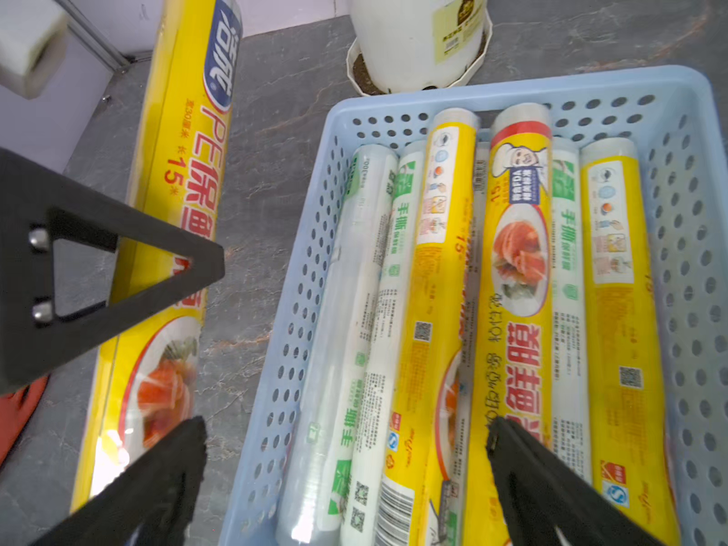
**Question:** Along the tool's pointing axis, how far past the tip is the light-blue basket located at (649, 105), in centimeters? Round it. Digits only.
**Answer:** 17

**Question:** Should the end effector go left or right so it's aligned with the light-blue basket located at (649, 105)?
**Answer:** right

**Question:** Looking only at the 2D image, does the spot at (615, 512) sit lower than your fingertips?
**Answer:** yes

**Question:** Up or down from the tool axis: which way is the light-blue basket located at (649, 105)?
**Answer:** up

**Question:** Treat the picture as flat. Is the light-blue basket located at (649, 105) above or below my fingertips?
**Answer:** above

